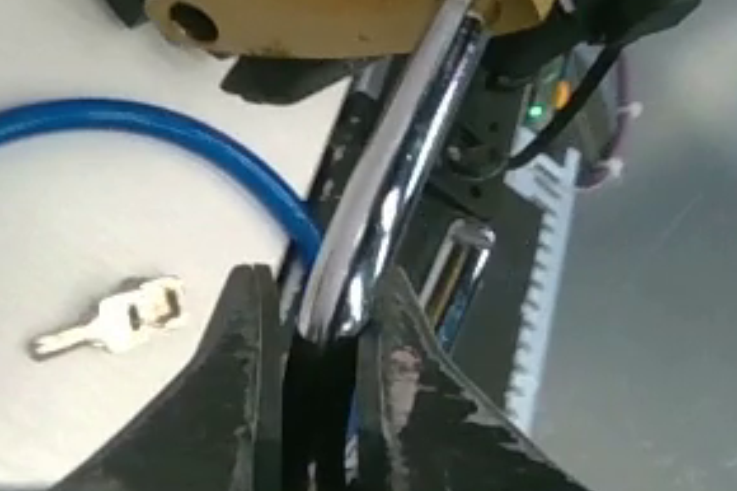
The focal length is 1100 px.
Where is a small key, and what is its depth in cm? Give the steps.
Location: (146, 306)
Edges: (58, 355), (181, 289)
Size in pixels = √((181 - 58)² + (355 - 289)²) = 140 px
Physical size ≈ 4.8 cm
Distance = focal length × physical size / size in pixels = 1100 × 4.8 / 140 = 37.7 cm
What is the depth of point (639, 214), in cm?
56.8
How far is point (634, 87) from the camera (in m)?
0.61
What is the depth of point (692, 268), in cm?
57.7
